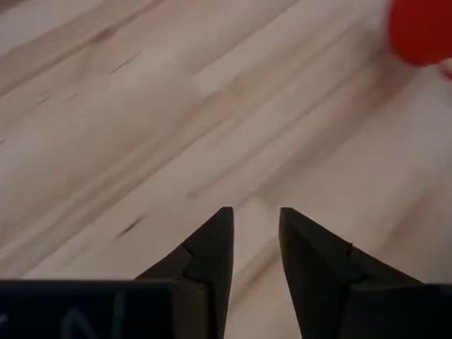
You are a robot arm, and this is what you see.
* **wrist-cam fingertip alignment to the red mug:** 19.4 cm right, 8.8 cm up
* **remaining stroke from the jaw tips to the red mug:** 23.4 cm
